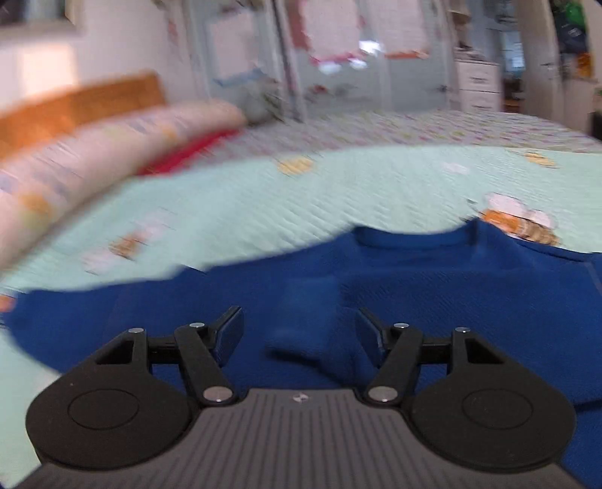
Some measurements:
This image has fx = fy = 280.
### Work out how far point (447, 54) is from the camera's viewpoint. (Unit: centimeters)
Maybe 162 cm.

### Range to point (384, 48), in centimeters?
Its depth is about 167 cm.

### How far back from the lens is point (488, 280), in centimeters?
I'd estimate 16 cm.

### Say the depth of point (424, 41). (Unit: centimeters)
Looks like 159 cm.

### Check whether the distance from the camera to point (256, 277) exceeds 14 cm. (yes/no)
Yes

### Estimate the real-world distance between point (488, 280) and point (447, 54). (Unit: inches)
It's about 93 in.

